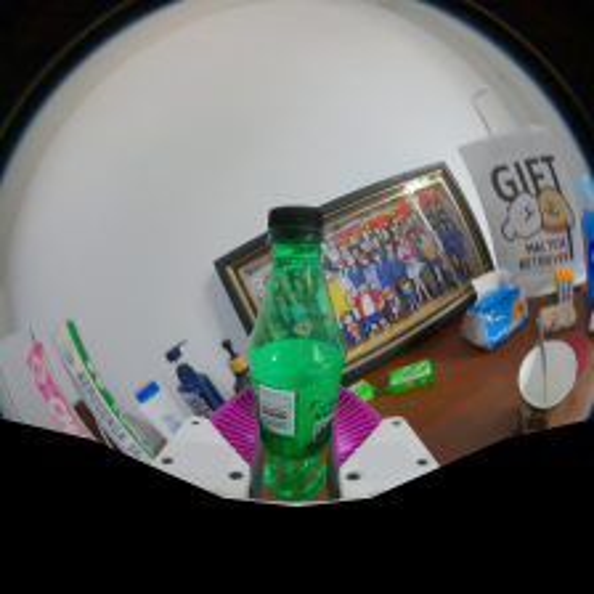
Q1. How much distance separates the camera from point (417,422)? I need it in centimeters. A rough figure will do.
A1. 27

Q2. From this vantage point, how far off is the blue box at pixel (494,322)? I need it in centimeters. A rough figure will do.
A2. 29

Q3. Which one is more in the foreground, point (356,282) or the brown desk at pixel (452,399)?
A3. brown desk at pixel (452,399)

Q4. What's the camera depth reading for point (285,197)? I need it in centimeters. A rough figure will do.
A4. 50

